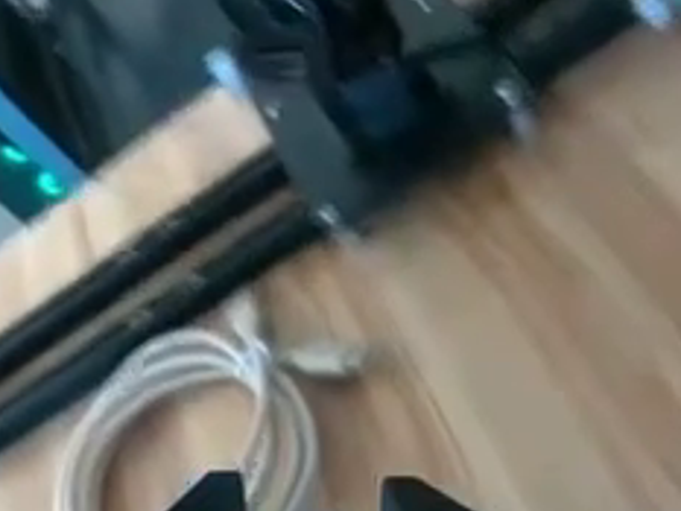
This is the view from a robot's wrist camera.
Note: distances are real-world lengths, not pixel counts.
Judging from the image, how far is pixel (302, 71) from pixel (583, 378)? Roughly is fine.
199 millimeters
I'd like the distance from the camera to pixel (609, 424). Roughly is fine.
380 millimeters
How far into the scene is pixel (486, 477), counting from the camera? Roughly is fine.
390 millimeters
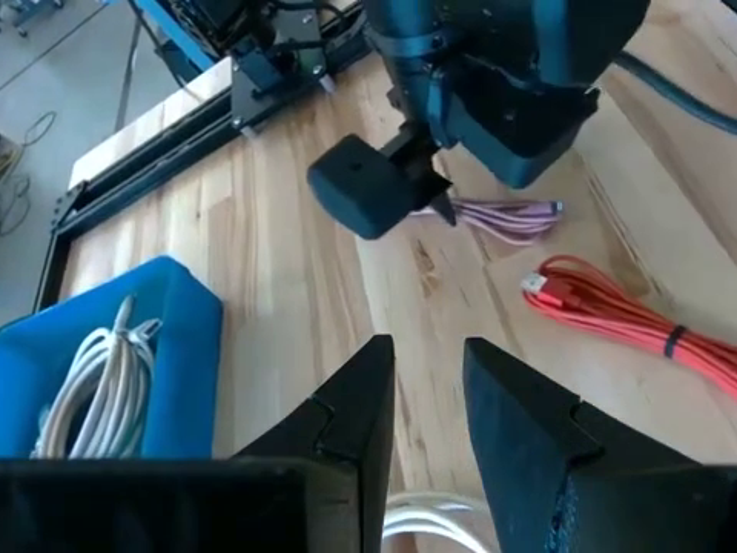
Judging from the image, how far is pixel (559, 306) from pixel (556, 524)? Roughly is fine.
236 millimeters
I'd like the distance from the camera to pixel (702, 314). Roughly is fine.
257 millimeters
How far into the scene is pixel (559, 306), counting from the camera? Roughly is fine.
281 millimeters
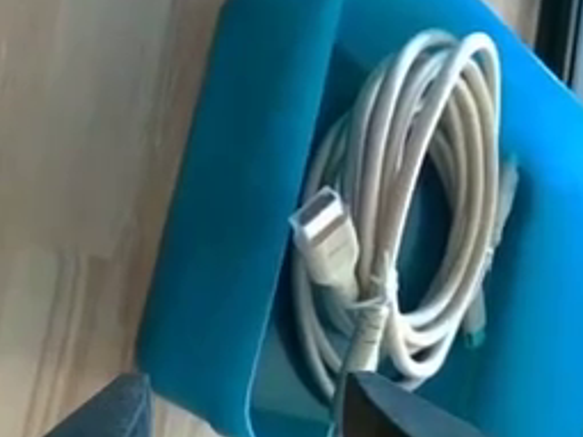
Judging from the image, how far is pixel (225, 186) from pixel (458, 360)? Roughly is fine.
229 millimeters
I'd like the distance from the camera to pixel (225, 186). Roughly is fine.
259 millimeters
How far into the scene is pixel (385, 287), counting from the camera? Roughly is fine.
269 millimeters
